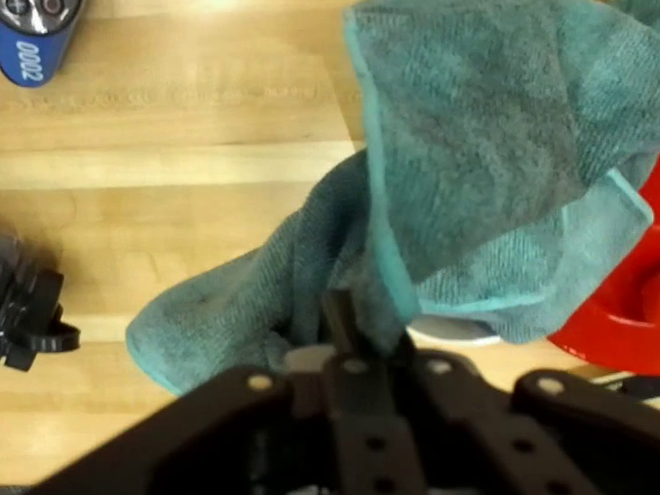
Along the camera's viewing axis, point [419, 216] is 15 centimeters out.
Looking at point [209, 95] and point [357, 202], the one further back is point [209, 95].
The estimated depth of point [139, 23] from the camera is 36 centimeters.
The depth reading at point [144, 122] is 39 centimeters.
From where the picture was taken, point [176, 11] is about 35 centimeters away.
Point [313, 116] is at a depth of 40 centimeters.
